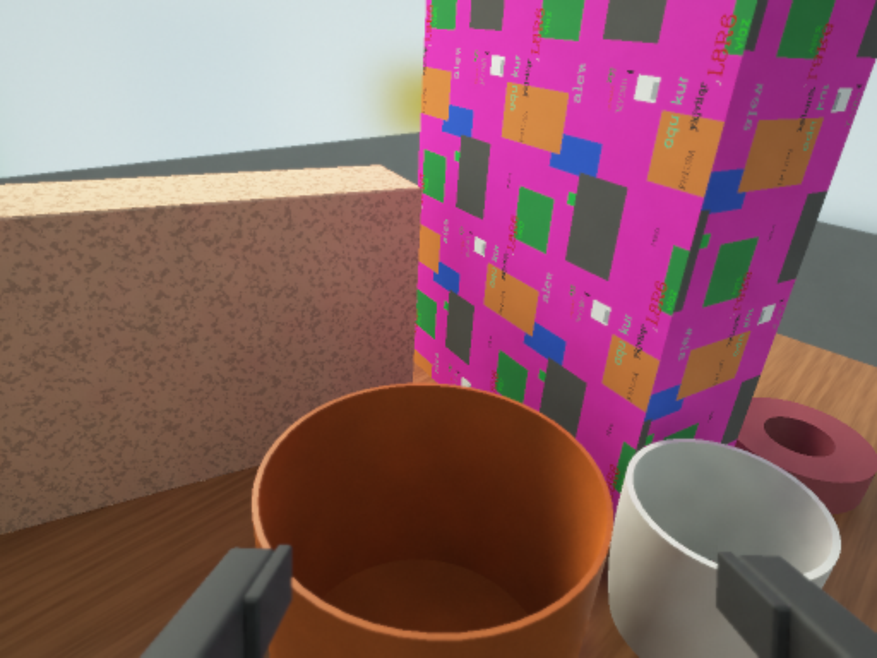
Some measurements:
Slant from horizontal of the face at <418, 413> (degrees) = 90
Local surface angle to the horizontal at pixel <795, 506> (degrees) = 90
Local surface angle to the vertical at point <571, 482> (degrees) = 0
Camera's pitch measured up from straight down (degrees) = 63
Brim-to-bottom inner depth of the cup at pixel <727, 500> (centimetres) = 5
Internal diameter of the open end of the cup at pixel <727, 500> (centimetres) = 6
